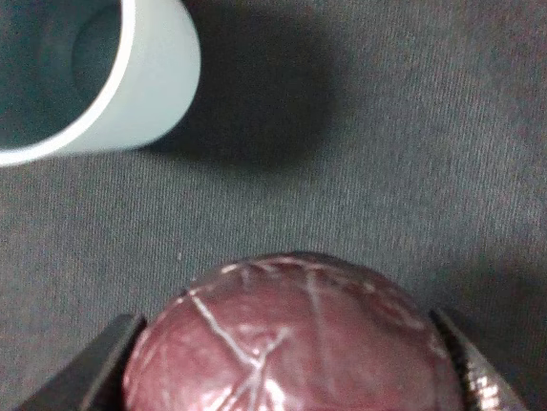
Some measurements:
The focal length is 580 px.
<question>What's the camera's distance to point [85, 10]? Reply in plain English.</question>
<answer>The estimated depth of point [85, 10] from the camera is 23.5 cm.</answer>
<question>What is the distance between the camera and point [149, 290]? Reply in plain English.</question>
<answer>The distance from the camera to point [149, 290] is 26.0 cm.</answer>
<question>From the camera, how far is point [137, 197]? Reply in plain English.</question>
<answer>The range from the camera to point [137, 197] is 25.6 cm.</answer>
